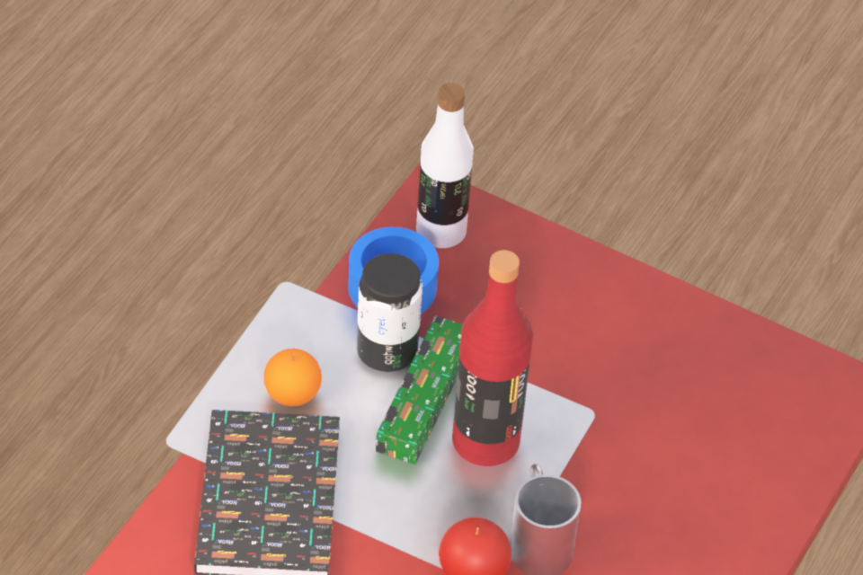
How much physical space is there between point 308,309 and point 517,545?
1.381 feet

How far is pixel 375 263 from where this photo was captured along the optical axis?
2.910m

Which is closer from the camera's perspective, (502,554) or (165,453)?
(502,554)

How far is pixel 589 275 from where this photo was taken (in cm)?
309.4

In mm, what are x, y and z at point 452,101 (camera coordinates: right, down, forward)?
(24, -209, 2946)

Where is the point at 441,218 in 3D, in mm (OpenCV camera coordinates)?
(12, -80, 3072)

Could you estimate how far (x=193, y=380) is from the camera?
410.0 cm

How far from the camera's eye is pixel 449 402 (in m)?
2.960

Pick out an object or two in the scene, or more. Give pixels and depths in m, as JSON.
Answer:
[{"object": "bottle", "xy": [445, 172], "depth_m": 3.012}, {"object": "jar", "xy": [389, 312], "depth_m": 2.897}]

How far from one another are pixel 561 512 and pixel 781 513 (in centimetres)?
25.2

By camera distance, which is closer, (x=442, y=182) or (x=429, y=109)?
(x=442, y=182)

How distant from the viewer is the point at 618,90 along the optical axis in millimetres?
4561

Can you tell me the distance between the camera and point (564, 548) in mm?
2780

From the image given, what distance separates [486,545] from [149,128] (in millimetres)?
1859

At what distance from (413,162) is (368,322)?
4.997ft

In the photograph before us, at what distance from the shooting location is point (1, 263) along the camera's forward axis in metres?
4.237

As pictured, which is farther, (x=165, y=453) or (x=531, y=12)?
(x=531, y=12)

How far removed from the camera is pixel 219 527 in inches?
110.64
